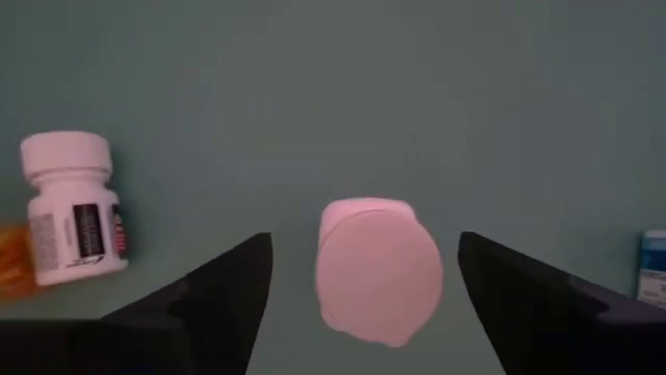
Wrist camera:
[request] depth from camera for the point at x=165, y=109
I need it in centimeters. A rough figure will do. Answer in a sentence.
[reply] The z-distance from the camera to the point at x=165, y=109 is 19 cm.
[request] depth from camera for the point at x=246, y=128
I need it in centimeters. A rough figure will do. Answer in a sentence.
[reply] The z-distance from the camera to the point at x=246, y=128 is 19 cm.
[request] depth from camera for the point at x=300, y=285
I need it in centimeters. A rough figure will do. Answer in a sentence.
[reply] The z-distance from the camera to the point at x=300, y=285 is 19 cm.
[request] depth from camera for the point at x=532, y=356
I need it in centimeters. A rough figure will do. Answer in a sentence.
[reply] The z-distance from the camera to the point at x=532, y=356 is 7 cm.
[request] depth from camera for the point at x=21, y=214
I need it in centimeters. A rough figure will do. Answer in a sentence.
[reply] The z-distance from the camera to the point at x=21, y=214 is 18 cm.
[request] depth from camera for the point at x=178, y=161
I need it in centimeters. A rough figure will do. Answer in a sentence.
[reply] The z-distance from the camera to the point at x=178, y=161 is 19 cm.
